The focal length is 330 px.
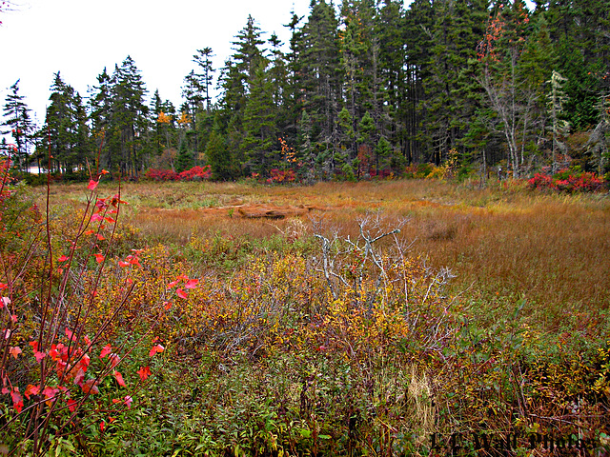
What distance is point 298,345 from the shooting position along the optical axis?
117 inches

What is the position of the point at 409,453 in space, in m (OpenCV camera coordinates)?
(0.64, 1.37, 2.04)

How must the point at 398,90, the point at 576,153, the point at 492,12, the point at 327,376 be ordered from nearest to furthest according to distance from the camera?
1. the point at 327,376
2. the point at 576,153
3. the point at 492,12
4. the point at 398,90

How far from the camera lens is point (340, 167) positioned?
92.7 feet

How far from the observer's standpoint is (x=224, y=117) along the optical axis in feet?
122

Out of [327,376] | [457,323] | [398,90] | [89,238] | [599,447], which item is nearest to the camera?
[599,447]

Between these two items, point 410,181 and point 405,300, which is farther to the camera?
point 410,181

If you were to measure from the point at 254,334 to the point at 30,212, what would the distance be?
3703mm

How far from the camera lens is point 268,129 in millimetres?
31422

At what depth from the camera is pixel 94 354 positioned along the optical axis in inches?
110

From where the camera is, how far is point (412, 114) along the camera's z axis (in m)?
36.0

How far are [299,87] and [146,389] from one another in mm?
32077

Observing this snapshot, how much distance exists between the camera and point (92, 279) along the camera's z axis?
3.91m

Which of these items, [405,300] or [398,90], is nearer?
[405,300]

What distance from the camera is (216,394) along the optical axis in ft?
7.98

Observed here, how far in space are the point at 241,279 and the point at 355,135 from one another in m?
25.5

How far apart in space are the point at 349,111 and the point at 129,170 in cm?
3061

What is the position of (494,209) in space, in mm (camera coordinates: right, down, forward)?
(6141, -603, 10852)

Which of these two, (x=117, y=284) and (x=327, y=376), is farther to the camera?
(x=117, y=284)

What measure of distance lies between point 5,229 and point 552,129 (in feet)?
87.1

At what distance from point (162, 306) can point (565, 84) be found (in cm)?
3137

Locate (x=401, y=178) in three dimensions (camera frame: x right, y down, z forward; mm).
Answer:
(8093, -4186, 27969)

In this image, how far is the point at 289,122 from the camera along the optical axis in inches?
1314
